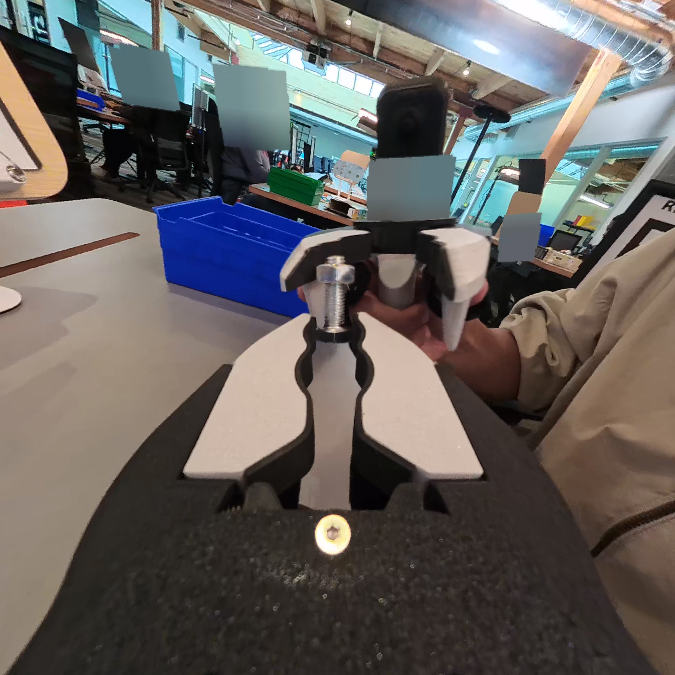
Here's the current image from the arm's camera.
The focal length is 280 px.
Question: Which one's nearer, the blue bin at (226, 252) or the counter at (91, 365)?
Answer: the counter

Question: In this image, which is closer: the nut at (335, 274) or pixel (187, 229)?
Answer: the nut at (335, 274)

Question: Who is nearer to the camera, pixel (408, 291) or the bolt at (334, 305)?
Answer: the bolt at (334, 305)

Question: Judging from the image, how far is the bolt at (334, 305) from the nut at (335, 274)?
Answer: 1.4 centimetres

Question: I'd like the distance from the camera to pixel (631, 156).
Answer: 364.7 centimetres

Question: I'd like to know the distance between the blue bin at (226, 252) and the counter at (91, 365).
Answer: 20.3 centimetres

